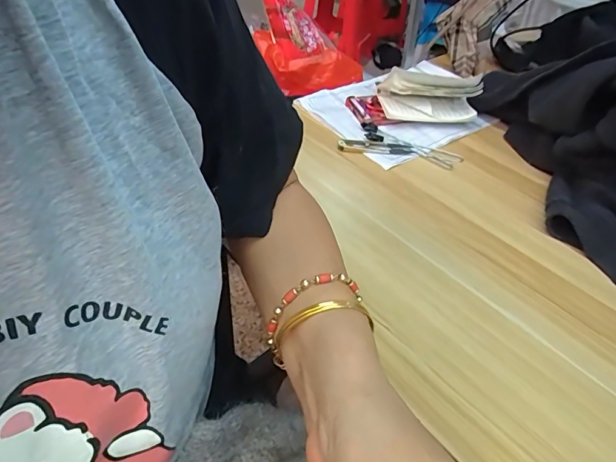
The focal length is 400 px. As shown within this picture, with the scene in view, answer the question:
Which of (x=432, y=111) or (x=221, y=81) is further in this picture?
(x=432, y=111)

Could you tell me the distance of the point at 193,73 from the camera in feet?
0.67

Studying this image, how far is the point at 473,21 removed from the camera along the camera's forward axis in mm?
669

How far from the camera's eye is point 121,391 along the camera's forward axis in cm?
20.2

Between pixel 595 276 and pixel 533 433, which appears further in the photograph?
pixel 595 276

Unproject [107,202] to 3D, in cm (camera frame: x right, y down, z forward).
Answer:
(-8.2, -1.2, 16.6)

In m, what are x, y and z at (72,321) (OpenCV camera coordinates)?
(-0.101, 0.039, 0.176)

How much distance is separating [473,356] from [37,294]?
306 millimetres

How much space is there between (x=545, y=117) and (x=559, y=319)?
0.28 m

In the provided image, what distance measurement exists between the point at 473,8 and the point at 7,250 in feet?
2.43

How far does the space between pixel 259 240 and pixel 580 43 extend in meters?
0.63

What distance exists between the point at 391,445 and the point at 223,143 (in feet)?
0.59

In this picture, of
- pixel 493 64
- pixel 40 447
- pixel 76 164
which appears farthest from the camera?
pixel 493 64

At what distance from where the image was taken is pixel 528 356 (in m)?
0.33

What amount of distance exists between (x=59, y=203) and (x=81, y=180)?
15mm

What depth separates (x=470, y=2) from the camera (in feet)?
2.19

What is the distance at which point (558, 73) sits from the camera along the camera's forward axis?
49.9cm

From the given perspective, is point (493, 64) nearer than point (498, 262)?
No

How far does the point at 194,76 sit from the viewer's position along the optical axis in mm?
205

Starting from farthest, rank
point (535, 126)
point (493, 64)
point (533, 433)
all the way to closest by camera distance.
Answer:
1. point (493, 64)
2. point (535, 126)
3. point (533, 433)

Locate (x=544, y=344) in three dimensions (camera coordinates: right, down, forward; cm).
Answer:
(20.5, 9.8, 34.1)

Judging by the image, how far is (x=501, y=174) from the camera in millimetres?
526

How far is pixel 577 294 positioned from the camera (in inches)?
15.15
